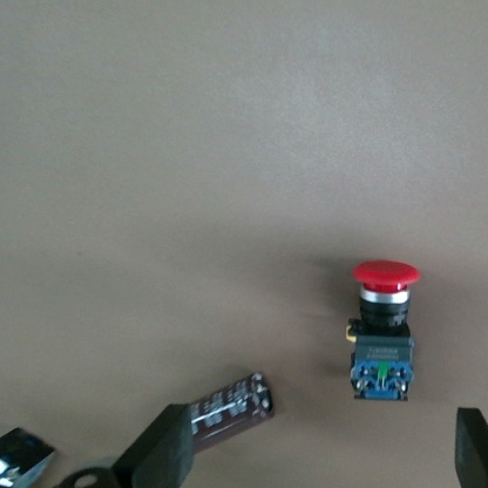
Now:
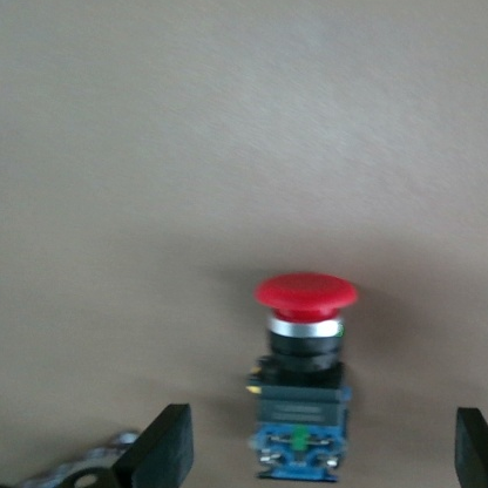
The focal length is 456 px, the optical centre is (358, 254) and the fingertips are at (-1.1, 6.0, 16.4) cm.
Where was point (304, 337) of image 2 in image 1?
[385, 302]
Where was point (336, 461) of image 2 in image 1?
[406, 386]
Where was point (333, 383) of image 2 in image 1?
[406, 333]
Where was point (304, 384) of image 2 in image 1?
[386, 334]
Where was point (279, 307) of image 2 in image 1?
[368, 282]
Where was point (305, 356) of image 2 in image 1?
[387, 315]
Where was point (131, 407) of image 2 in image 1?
[258, 355]
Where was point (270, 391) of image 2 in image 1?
[362, 339]
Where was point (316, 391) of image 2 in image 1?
[395, 339]
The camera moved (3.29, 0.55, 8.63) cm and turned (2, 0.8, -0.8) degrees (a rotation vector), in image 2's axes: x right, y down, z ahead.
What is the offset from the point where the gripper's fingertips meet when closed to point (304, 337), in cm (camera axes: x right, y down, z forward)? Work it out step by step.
Match in image 1: (385, 302)
Lens distortion: small
Corrected for the turn = (385, 302) rotated by (-2, -0.8, 0.8) degrees = (378, 318)
Disparity in x = 378 - 304 = 74 px
Pixels from centre = 378 - 358 = 20 px
Depth = (focal length · move right - pixels from centre · move ahead) / disparity = (456 · 3.29 - 20 · 8.63) / 74 = (1500.24 - 172.6) / 74 = 1327.64 / 74 = 17.9 cm
Right of the camera = (x - centre x) · depth / focal length = (304 - 358) · 17.9 / 456 = -2.1 cm
Down from the camera = (y - centre y) · depth / focal length = (337 - 254) · 17.9 / 456 = 3.3 cm
From the fingertips = (right, down, depth) - fingertips = (-2.1, 3.3, 17.9) - (-1.1, 6.0, 16.4) = (-1.0, -2.7, 1.5) cm
Would closing now pinch that exact spot? no
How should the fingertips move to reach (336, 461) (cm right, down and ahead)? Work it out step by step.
Match in image 1: (406, 386)
Lens distortion: small
Corrected for the turn = (406, 386) rotated by (-2, -0.8, 0.8) degrees = (398, 404)
Disparity in x = 398 - 336 = 62 px
Pixels from centre = 398 - 358 = 40 px
Depth = (focal length · move right - pixels from centre · move ahead) / disparity = (456 · 3.29 - 40 · 8.63) / 62 = (1500.24 - 345.2) / 62 = 1155.04 / 62 = 18.6 cm
Right of the camera = (x - centre x) · depth / focal length = (336 - 358) · 18.6 / 456 = -0.9 cm
Down from the camera = (y - centre y) · depth / focal length = (461 - 254) · 18.6 / 456 = 8.4 cm
From the fingertips = (right, down, depth) - fingertips = (-0.9, 8.4, 18.6) - (-1.1, 6.0, 16.4) = (0.2, 2.4, 2.2) cm
Would closing now pinch that exact spot? no
